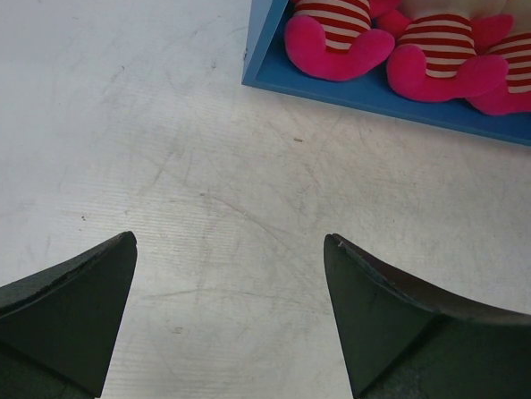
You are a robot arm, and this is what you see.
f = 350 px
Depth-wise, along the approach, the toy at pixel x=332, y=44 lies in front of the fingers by 25.9 cm.
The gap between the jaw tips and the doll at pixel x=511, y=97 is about 41.1 cm.
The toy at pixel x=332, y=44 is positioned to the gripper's right.
